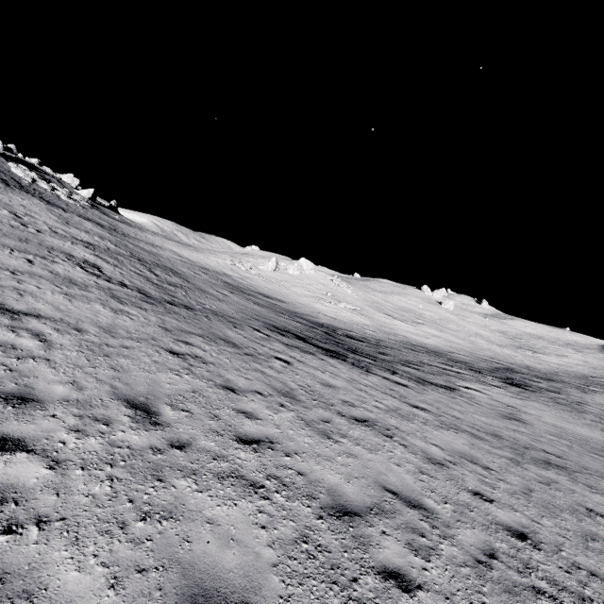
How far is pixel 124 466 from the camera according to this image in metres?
4.56

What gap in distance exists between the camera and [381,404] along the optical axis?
11.1 metres

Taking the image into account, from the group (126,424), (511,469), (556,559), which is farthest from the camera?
(511,469)

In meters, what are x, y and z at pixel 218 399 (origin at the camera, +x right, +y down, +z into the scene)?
(-2.03, 2.38, 7.35)

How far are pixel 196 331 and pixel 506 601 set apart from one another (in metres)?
10.6

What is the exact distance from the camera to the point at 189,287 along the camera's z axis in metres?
19.5

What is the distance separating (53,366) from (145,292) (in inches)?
343

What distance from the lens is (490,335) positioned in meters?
64.2

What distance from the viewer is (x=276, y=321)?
19.9 metres

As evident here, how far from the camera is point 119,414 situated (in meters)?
5.61

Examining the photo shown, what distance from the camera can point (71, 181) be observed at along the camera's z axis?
61.3 m

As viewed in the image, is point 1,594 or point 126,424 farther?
point 126,424

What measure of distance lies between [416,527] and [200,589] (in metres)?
3.89

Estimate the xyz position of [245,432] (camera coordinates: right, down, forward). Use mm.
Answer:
(-1196, 2785, 6434)

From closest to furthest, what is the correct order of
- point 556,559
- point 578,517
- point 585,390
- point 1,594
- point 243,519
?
1. point 1,594
2. point 243,519
3. point 556,559
4. point 578,517
5. point 585,390

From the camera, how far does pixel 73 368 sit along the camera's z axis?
647cm

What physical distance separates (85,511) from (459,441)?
33.9 ft

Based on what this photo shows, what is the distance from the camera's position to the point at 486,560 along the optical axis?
5.18m

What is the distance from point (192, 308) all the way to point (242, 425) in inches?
369

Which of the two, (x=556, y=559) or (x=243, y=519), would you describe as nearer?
(x=243, y=519)

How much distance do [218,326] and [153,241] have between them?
104 feet

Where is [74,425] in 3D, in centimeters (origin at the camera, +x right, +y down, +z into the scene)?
(-378, 204, 500)

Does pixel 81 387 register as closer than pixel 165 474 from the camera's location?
No
